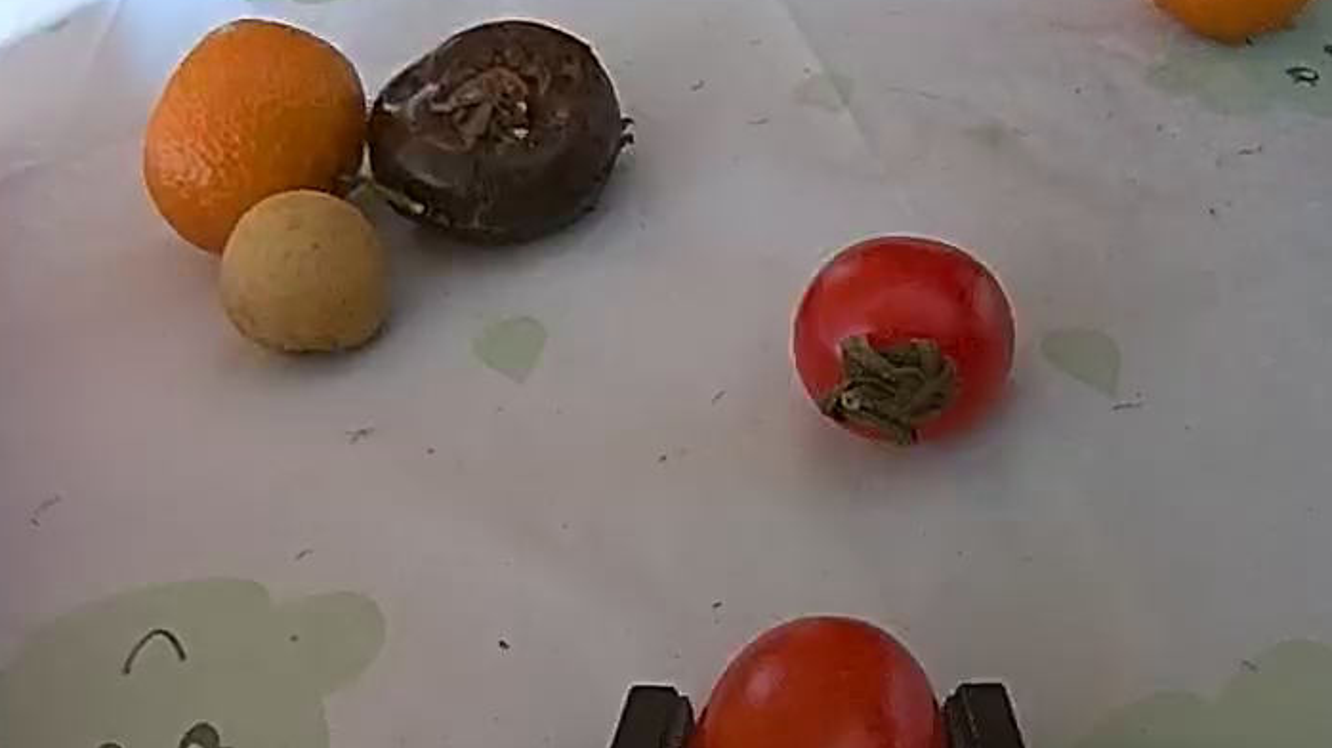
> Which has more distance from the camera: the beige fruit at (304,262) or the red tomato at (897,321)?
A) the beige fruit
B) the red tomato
A
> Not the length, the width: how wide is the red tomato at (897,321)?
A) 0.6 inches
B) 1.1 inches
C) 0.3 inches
B
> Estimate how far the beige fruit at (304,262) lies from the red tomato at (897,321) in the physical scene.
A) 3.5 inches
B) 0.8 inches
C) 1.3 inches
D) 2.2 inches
A
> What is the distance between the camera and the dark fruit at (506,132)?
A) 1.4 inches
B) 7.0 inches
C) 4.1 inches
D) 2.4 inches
B
